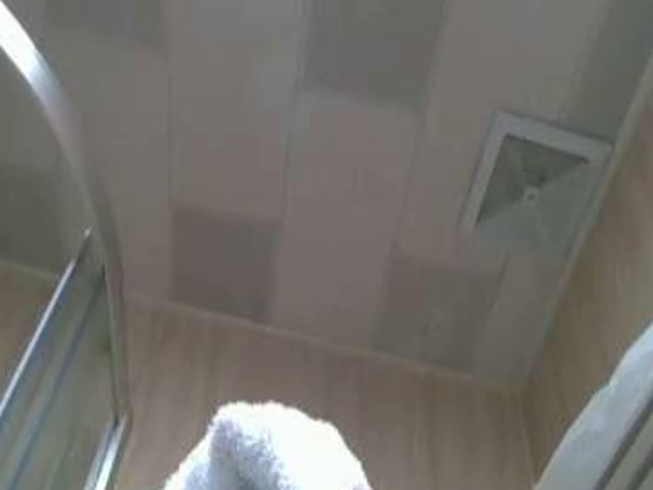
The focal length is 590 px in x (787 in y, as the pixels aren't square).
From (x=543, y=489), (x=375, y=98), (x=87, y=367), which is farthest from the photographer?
(x=375, y=98)

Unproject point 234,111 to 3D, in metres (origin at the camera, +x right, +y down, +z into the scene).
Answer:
(-0.223, -0.237, 1.414)

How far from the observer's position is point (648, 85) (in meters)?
1.31

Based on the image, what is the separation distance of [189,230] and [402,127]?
0.59 meters

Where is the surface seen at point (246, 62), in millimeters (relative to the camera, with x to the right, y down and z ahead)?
(-185, -310, 1364)

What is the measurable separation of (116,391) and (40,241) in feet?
1.59

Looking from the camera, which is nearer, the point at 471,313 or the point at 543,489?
the point at 543,489

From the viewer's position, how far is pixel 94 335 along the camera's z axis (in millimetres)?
1190

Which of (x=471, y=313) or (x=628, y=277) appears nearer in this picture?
(x=628, y=277)

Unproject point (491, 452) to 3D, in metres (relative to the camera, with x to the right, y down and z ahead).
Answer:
(0.448, 0.429, 1.606)

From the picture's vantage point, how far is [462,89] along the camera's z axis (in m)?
1.36

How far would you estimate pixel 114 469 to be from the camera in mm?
1326

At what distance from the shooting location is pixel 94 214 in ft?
3.59

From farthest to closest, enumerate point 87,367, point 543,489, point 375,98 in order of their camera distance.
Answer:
1. point 375,98
2. point 87,367
3. point 543,489

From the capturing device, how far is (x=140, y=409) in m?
1.46

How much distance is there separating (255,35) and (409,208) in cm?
48.8

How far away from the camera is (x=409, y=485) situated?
1487 mm

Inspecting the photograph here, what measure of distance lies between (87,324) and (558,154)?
1.08 metres

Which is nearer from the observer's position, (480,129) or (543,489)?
(543,489)

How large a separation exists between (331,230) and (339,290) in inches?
5.86

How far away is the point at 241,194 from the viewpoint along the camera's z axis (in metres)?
1.51

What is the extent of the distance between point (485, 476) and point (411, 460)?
0.664ft

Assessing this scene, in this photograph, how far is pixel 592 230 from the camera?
4.813 feet
